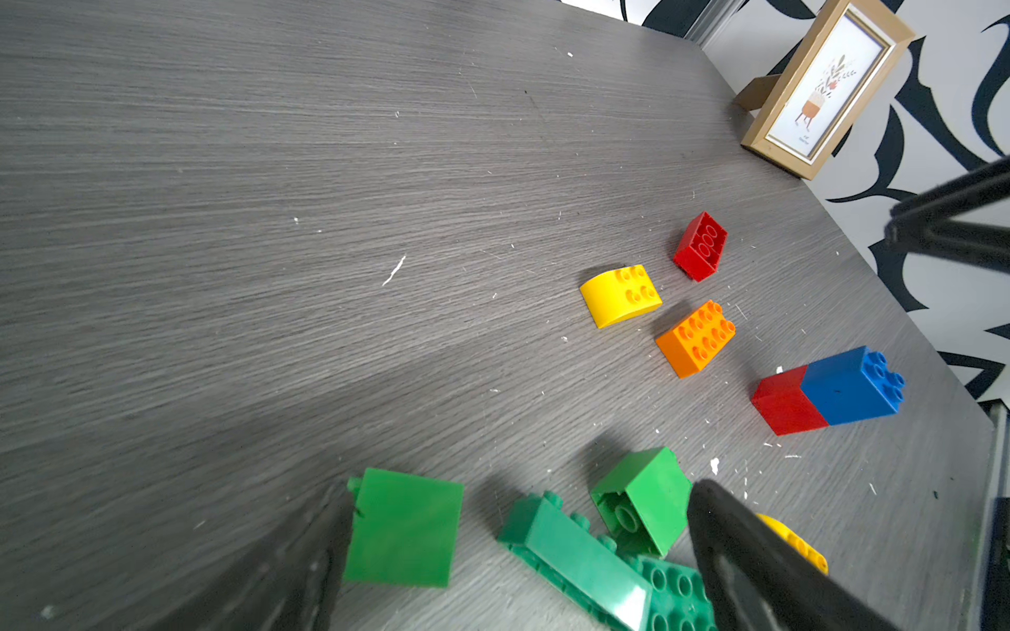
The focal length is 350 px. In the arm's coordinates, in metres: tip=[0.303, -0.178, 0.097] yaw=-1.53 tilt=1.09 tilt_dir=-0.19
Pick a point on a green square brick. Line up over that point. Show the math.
Green square brick: at (408, 509)
Where the gripper would land: (459, 515)
Gap right in the image ~ -0.019 m
Gap up in the image ~ 0.001 m
Image right, in the arm's axes = (cos(yaw), sin(yaw)) = (cos(-1.53), sin(-1.53)) = (0.041, -0.999)
Image up, in the arm's axes = (-sin(yaw), cos(yaw)) = (0.999, 0.041)
Move = gap right * image right + gap up * image up = -0.019 * (0.041, -0.999) + 0.001 * (0.999, 0.041) = (0.000, 0.019) m
Goal = tip + move = (0.303, -0.178) + (0.000, 0.019) = (0.303, -0.159) m
Length of the move = sqrt(0.000**2 + 0.019**2) = 0.019 m
Already lined up (within 0.02 m)? 0.019 < 0.02, so yes
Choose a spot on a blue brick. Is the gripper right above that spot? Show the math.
Blue brick: at (850, 386)
Where the gripper would land: (459, 515)
Gap right in the image ~ 0.250 m
Gap up in the image ~ 0.072 m
Image right, in the arm's axes = (cos(yaw), sin(yaw)) = (cos(-1.53), sin(-1.53)) = (0.041, -0.999)
Image up, in the arm's axes = (-sin(yaw), cos(yaw)) = (0.999, 0.041)
Move = gap right * image right + gap up * image up = 0.250 * (0.041, -0.999) + 0.072 * (0.999, 0.041) = (0.082, -0.247) m
Goal = tip + move = (0.303, -0.178) + (0.082, -0.247) = (0.385, -0.425) m
Length of the move = sqrt(0.082**2 + (-0.247)**2) = 0.260 m
Lined up (within 0.02 m)? 0.260 >= 0.02, so no
